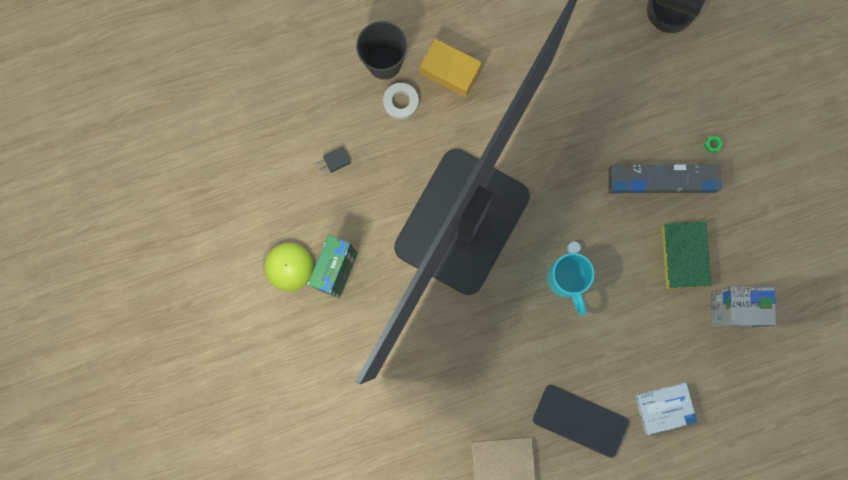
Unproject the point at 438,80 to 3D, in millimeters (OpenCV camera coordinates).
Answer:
(25, -280, 1904)

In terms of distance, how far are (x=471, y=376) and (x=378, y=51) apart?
596 mm

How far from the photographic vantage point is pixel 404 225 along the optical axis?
74.47 inches

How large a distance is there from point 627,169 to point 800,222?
320 millimetres

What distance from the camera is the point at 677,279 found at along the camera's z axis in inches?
73.22

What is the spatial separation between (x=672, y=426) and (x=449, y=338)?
405 millimetres

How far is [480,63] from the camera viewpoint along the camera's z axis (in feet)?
6.164

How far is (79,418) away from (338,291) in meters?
0.504

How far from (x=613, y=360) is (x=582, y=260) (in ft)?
0.620

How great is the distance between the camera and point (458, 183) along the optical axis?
189.7cm

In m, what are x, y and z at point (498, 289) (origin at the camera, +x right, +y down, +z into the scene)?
(0.130, 0.086, 1.887)

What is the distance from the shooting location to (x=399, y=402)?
6.129 ft

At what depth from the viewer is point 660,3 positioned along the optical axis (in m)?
1.836

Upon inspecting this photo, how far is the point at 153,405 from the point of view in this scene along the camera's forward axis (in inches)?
73.67

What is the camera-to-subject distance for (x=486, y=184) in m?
1.897

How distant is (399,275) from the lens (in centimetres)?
189.1

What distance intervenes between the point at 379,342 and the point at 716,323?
692 millimetres

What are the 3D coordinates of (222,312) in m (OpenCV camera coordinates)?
(-0.350, 0.126, 1.887)
